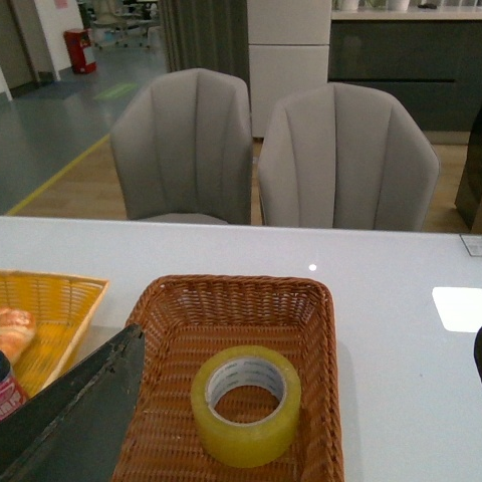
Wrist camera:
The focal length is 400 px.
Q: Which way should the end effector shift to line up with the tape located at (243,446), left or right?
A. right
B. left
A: B
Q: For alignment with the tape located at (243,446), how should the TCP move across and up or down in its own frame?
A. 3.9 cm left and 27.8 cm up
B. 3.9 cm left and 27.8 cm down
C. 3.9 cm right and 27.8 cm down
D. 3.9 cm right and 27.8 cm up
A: B
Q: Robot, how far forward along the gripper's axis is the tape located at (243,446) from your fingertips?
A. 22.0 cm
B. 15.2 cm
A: B
